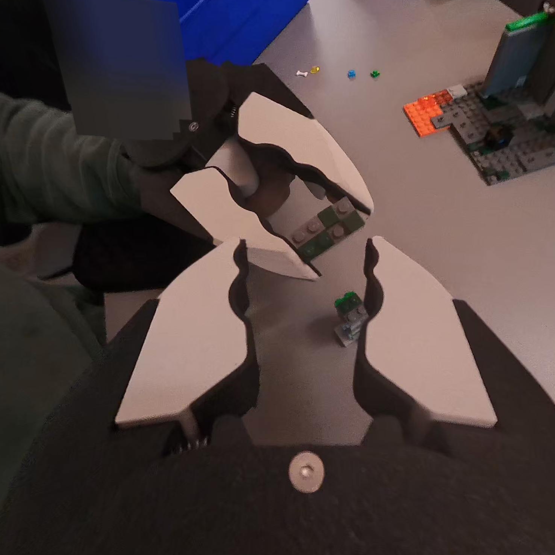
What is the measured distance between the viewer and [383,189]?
0.935 feet

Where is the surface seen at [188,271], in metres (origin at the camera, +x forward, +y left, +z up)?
(0.107, 0.030, 0.003)

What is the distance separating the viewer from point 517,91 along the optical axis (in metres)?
0.27

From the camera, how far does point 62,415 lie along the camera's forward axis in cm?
6.8

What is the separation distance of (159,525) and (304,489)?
0.02 m

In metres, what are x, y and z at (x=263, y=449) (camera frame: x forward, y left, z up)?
(0.055, 0.002, -0.029)

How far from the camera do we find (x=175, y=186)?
0.17 metres

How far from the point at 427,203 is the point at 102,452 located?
288 mm

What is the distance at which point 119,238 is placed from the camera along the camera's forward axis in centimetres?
32.5

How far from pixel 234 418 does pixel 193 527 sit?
0.02 m

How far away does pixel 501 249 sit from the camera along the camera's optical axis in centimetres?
23.4

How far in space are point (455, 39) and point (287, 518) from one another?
1.586 feet

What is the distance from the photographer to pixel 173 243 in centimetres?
30.5

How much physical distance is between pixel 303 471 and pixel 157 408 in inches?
1.28

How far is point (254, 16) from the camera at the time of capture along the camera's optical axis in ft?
1.21

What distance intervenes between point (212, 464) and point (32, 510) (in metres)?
0.03

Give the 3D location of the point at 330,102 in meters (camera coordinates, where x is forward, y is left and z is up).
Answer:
(0.347, -0.065, 0.212)

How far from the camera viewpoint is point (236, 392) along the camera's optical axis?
73 millimetres
